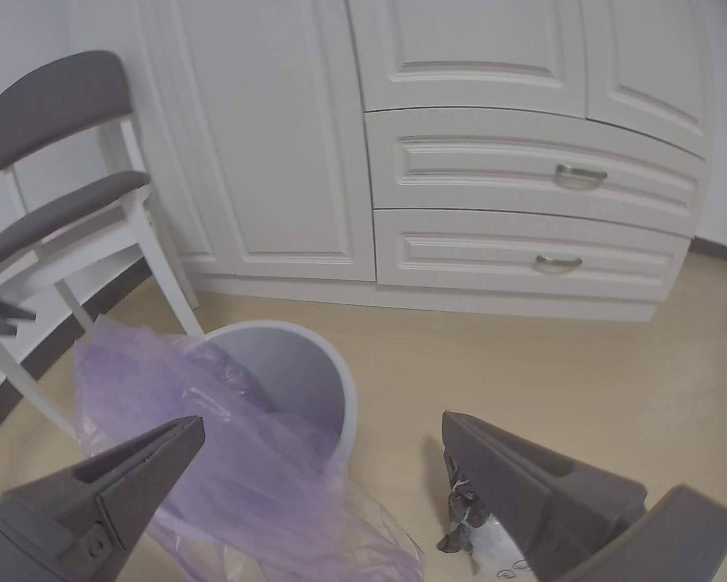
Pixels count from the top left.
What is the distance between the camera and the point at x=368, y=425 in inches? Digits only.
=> 16.4
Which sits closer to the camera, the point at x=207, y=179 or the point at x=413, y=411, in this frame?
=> point at x=413, y=411
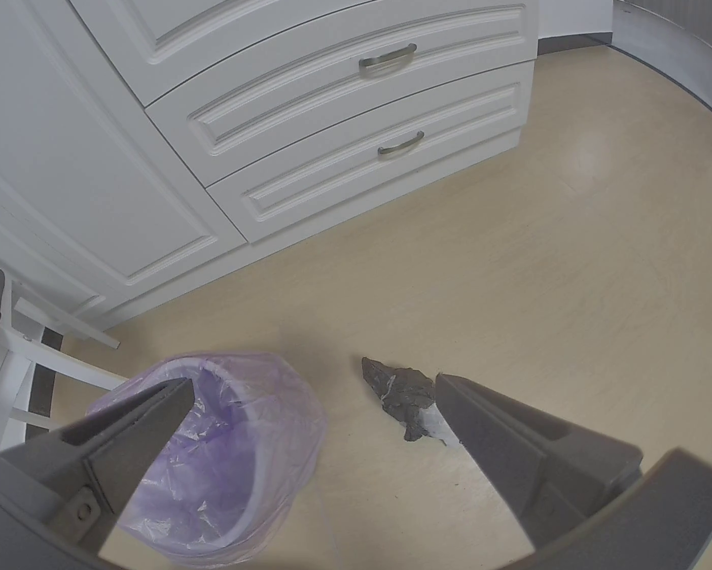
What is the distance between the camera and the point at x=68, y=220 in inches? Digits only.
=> 12.6
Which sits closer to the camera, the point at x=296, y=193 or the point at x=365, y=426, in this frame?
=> point at x=365, y=426
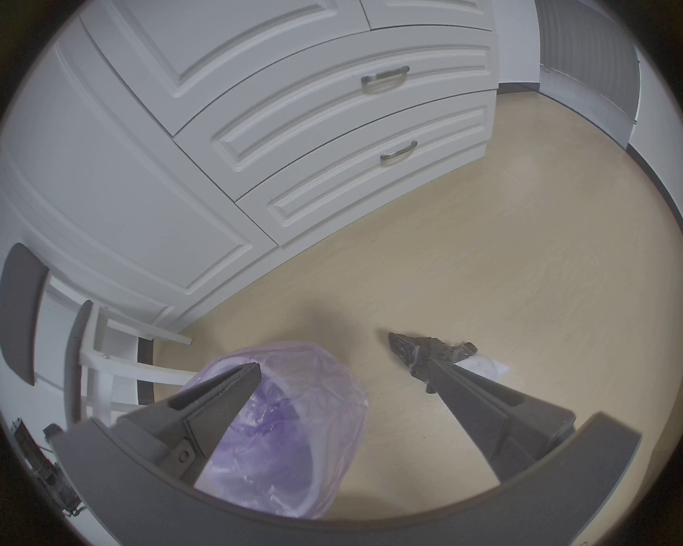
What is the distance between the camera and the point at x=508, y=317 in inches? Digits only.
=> 12.1
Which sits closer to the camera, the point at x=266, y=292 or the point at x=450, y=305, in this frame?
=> point at x=450, y=305
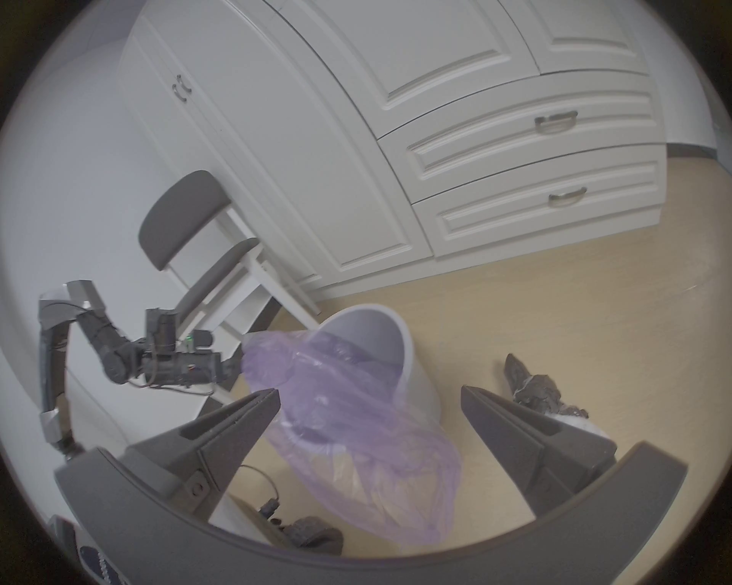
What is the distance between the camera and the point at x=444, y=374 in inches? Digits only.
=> 15.9
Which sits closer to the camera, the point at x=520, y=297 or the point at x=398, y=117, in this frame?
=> point at x=398, y=117
